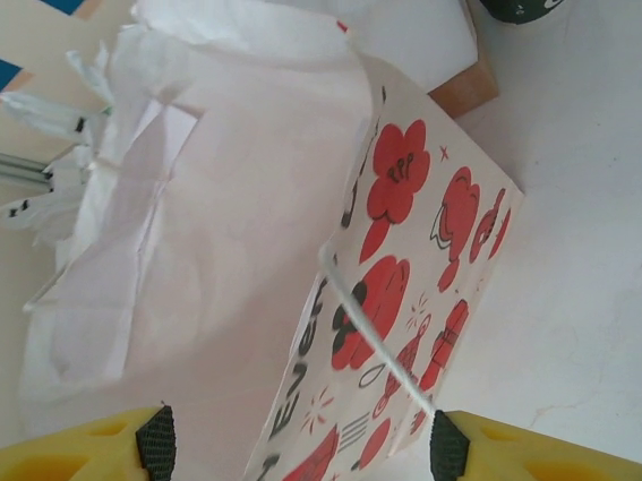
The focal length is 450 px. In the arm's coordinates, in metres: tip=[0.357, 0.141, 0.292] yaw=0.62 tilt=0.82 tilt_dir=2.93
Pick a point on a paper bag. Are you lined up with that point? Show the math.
Paper bag: at (430, 206)
Where the gripper would land if lowered vertically: (530, 352)
Gap right in the image ≈ -0.009 m
Gap up in the image ≈ 0.072 m
Image right, in the arm's axes = (cos(yaw), sin(yaw)) = (cos(0.62), sin(0.62)) = (0.814, 0.581)
Image up, in the arm's axes = (-sin(yaw), cos(yaw)) = (-0.581, 0.814)
Move = gap right · image right + gap up · image up = -0.009 · (0.814, 0.581) + 0.072 · (-0.581, 0.814) = (-0.049, 0.053) m
Goal = tip + move = (0.357, 0.141) + (-0.049, 0.053) = (0.308, 0.194) m
Length of the move = √((-0.049)² + 0.053²) = 0.072 m
Lined up (within 0.02 m)? 0.072 ≥ 0.02, so no
